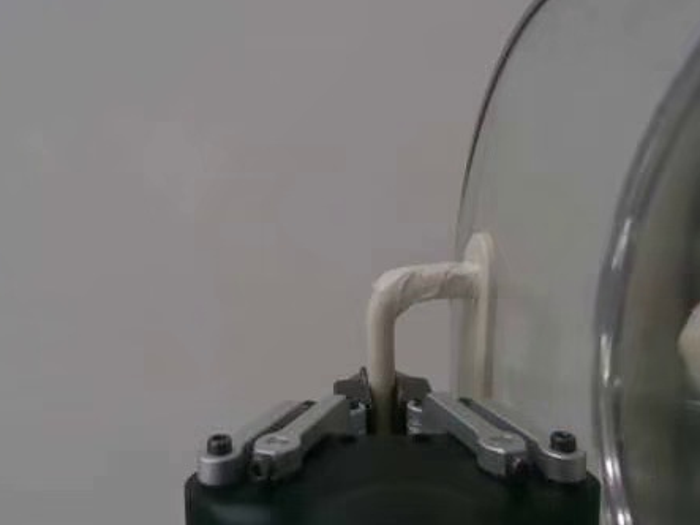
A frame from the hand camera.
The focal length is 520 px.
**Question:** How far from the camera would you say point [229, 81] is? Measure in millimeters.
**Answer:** Approximately 479 mm.

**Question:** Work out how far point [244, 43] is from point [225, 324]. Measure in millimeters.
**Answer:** Estimated: 261 mm.

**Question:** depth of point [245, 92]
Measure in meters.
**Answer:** The camera is 0.479 m from point [245, 92].

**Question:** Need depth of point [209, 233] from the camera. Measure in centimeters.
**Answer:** Depth: 48.2 cm.

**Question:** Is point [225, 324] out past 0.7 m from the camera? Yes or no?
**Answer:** No.

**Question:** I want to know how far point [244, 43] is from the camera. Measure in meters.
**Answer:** About 0.478 m.

